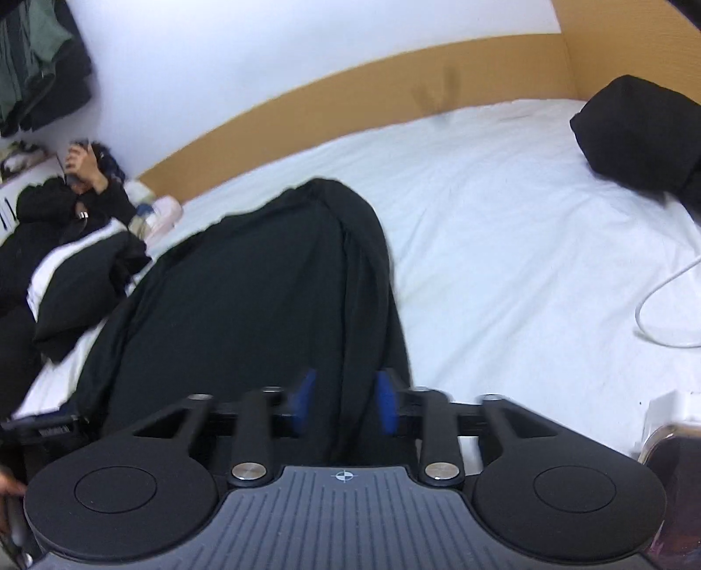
Seen from the camera, pixel column 532, row 449 lies at a depth of 0.06 meters.
The depth at pixel column 521, row 555 is 0.04 meters.
Pixel column 453, row 534 lies at roughly 0.04 meters from the camera.
The 3D distance between pixel column 227, row 539 and pixel column 453, row 534 comes to 0.04 meters.
Judging by eye, pixel column 431, row 481 is 0.06 meters from the camera.
In the real scene, pixel column 415, row 505 and pixel column 521, row 555 are separated by 0.02 meters, point to point.
